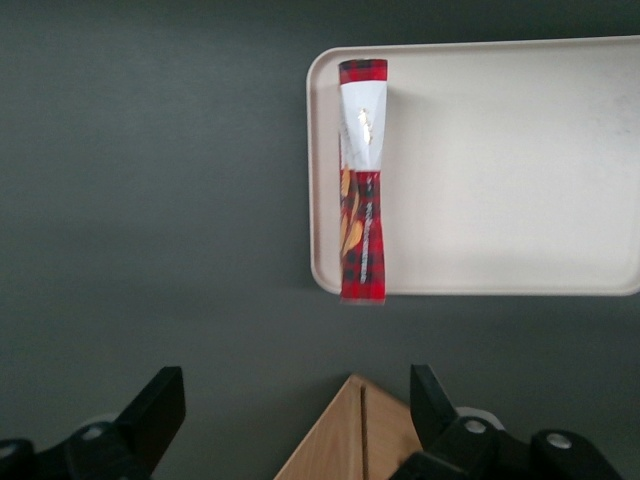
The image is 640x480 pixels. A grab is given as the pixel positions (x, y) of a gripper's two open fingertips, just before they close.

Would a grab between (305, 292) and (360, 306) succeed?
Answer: No

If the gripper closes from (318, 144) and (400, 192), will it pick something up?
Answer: Yes

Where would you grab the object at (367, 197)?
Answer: [[330, 187], [391, 187]]

